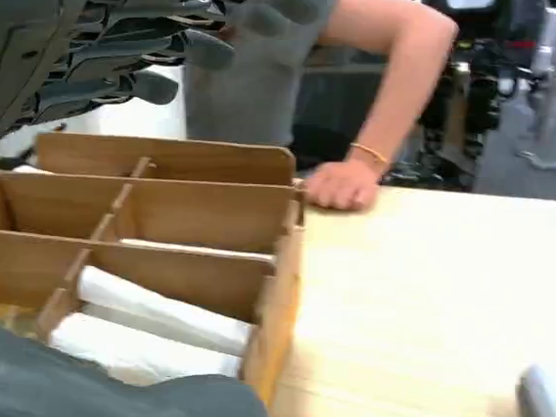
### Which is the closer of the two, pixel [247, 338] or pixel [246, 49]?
Pixel [247, 338].

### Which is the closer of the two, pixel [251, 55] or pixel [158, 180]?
Pixel [158, 180].

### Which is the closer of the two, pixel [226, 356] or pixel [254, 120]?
Pixel [226, 356].

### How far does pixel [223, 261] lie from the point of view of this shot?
19.1 cm, roughly.

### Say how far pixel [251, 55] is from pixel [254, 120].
Close to 9.7 cm.

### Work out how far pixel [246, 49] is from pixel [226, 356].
Roughly 49.7 cm.

